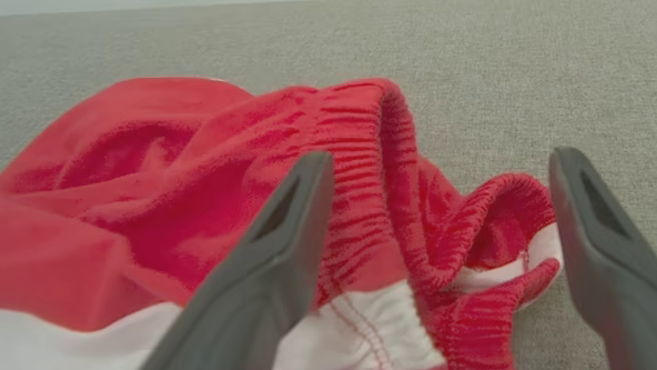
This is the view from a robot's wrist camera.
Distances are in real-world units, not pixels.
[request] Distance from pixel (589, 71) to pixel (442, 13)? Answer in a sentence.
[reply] The estimated distance from pixel (589, 71) to pixel (442, 13) is 5.2 inches.
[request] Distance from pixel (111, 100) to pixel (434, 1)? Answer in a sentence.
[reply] The estimated distance from pixel (111, 100) to pixel (434, 1) is 9.3 inches.
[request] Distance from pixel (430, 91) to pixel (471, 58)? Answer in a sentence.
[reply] The estimated distance from pixel (430, 91) to pixel (471, 58) is 1.6 inches.
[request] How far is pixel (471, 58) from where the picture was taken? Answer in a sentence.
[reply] Pixel (471, 58) lies at roughly 11.6 inches from the camera.
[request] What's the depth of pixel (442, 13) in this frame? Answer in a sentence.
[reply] The estimated depth of pixel (442, 13) from the camera is 14.3 inches.
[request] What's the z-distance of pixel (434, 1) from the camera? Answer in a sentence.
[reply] From the viewpoint of this photo, pixel (434, 1) is 15.5 inches away.
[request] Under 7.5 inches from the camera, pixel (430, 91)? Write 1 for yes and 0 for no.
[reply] 0
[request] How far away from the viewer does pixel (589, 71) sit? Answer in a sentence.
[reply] From where the picture was taken, pixel (589, 71) is about 10.3 inches away.
